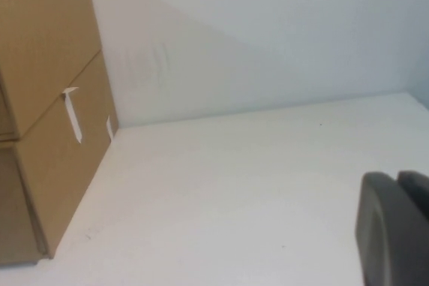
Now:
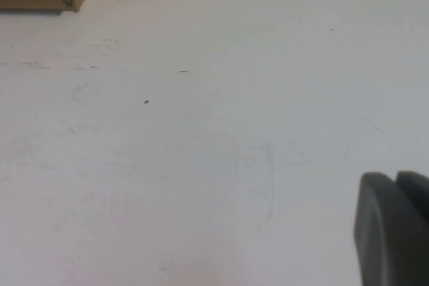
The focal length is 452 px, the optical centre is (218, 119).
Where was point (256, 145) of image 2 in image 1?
out of view
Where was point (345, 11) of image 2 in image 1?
[294, 224]
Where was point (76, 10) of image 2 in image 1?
[52, 257]
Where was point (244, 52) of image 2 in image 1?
[209, 282]
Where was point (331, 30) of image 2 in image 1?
[284, 246]
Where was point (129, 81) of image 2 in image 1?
out of view
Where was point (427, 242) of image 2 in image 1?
on the gripper
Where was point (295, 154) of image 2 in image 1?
out of view
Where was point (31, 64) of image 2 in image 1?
out of view
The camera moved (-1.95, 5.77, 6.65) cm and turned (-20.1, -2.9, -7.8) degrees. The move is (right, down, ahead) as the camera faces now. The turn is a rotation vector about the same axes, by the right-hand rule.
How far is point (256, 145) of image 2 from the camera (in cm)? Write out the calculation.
Match in image 1: out of view, so can't triangulate
Depth by eye ≈ 32.6 cm
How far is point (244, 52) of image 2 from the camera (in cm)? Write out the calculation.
Match in image 1: (209, 282)
Lens distortion: small
Corrected for the turn = (209, 282) rotated by (20.1, 2.9, 7.8) degrees = (222, 116)
Parallax in y = 116 - 52 = 64 px
Pixels from centre = 116 - 119 = -3 px
Depth = (focal length · move down - pixels from centre · move ahead) / parallax = (452 · 5.77 - (-3) · 6.65) / 64 = (2608.04 - (-19.95)) / 64 = 2627.99 / 64 = 41.1 cm
